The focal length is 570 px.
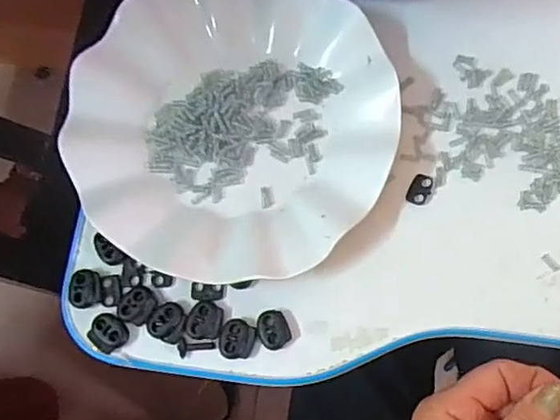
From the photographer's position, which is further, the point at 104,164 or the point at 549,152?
the point at 104,164

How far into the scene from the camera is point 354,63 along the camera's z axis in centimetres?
33.8

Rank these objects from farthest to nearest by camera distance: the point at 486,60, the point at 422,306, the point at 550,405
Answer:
the point at 486,60 > the point at 422,306 > the point at 550,405

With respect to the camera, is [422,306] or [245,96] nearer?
[422,306]

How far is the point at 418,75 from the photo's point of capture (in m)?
0.343

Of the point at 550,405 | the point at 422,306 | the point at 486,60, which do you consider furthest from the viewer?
the point at 486,60

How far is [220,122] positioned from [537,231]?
19.1cm

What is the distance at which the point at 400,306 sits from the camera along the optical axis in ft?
1.013

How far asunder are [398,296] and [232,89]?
15.4 cm

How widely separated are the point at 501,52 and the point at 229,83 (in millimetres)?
162

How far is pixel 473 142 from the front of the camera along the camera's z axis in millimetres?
325

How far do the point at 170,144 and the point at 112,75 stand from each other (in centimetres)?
5.3

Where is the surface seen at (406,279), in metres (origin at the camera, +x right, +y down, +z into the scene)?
(0.070, 0.039, 0.312)

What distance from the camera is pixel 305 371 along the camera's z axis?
0.309 metres

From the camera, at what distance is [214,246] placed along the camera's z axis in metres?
0.321

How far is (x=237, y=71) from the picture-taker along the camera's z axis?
364mm

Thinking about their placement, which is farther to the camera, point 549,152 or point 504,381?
point 549,152

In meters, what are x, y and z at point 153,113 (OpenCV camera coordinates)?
(-0.072, -0.055, 0.364)

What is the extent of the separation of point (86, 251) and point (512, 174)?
24.7 cm

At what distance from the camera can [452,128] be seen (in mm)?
330

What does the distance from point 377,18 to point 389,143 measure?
0.085 m

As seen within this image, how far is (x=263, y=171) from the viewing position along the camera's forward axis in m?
0.341

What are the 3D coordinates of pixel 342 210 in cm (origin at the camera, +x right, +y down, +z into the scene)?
(3.4, 0.0, 31.0)
